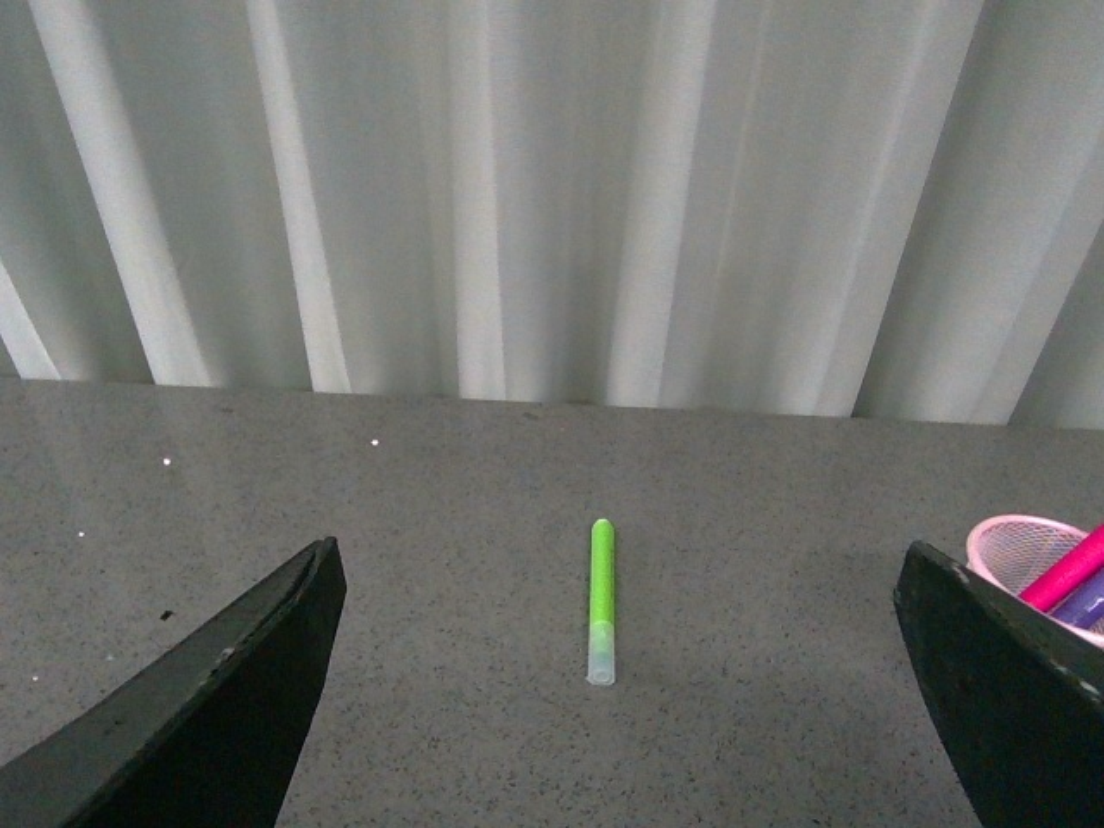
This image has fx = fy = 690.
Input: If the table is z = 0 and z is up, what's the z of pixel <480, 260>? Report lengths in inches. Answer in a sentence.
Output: Its height is 6 in.
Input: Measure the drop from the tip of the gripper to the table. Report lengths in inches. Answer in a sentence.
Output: The drop is 10 in.
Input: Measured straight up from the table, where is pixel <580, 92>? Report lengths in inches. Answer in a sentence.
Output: It's 11 in up.
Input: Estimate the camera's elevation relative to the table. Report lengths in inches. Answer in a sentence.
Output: It's 13 in up.
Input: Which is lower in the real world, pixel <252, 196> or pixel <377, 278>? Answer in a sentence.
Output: Pixel <377, 278> is lower.
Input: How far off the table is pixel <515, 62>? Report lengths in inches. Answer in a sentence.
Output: It's 12 in up.
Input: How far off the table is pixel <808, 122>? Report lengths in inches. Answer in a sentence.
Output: It's 10 in up.
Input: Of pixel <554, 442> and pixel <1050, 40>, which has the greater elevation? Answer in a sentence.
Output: Pixel <1050, 40> is higher.
